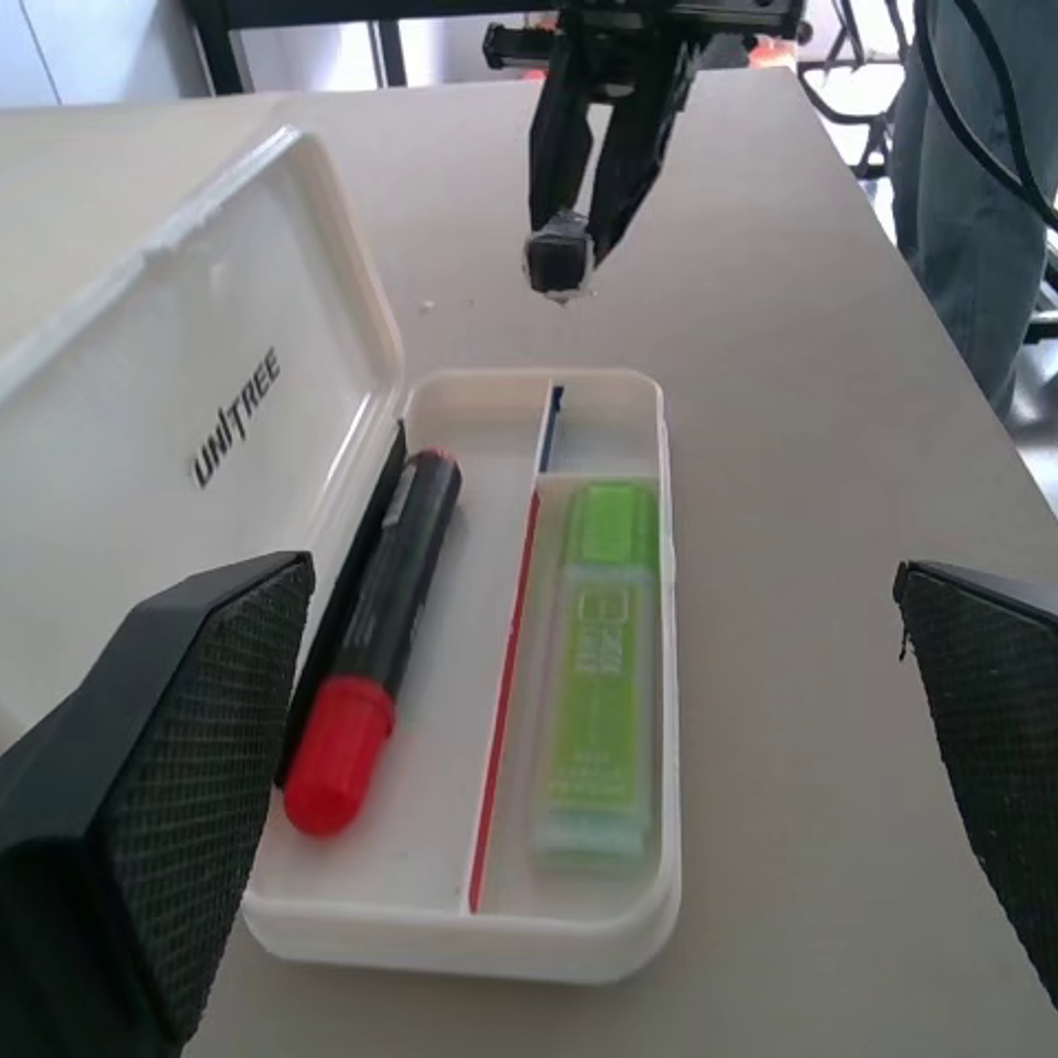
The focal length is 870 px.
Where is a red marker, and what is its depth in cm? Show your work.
Pixel: (351, 726)
Edges: (345, 632), (408, 654)
Apparent size = sqrt((408 - 345)**2 + (654 - 632)**2) = 67 px
Actual size ~ 1.5 cm
Distance = focal length * actual size / apparent size = 870 * 1.5 / 67 = 19.5 cm
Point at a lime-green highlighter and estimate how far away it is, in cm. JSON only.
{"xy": [600, 726], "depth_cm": 18.1}
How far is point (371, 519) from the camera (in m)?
0.235
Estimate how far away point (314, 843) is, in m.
0.178
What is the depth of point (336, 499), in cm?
22.7
